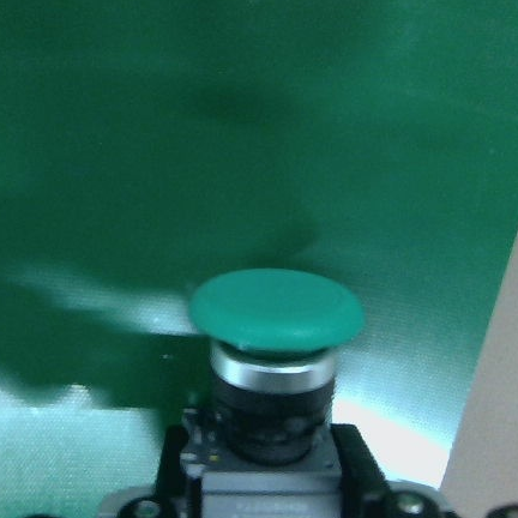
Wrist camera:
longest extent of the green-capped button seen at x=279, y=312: 1.6 inches
